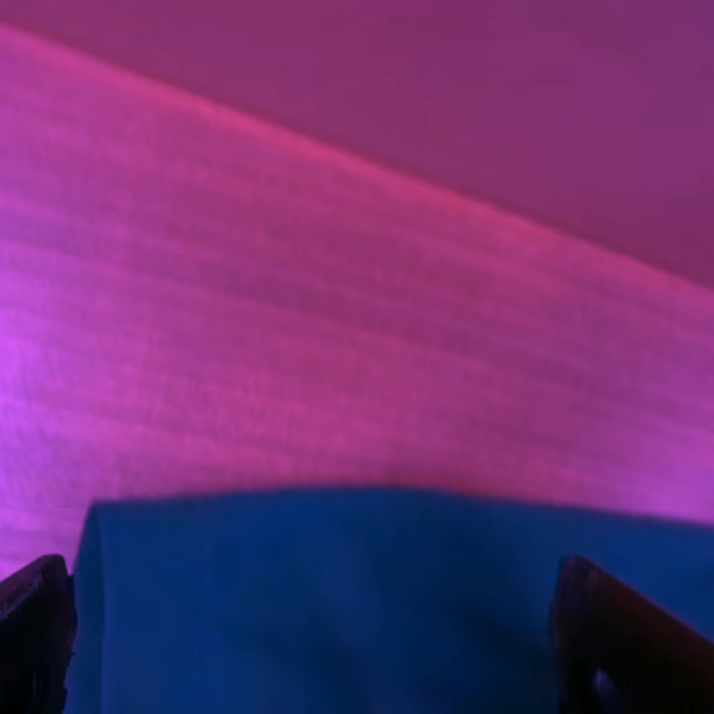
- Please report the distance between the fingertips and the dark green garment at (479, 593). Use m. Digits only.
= 0.248
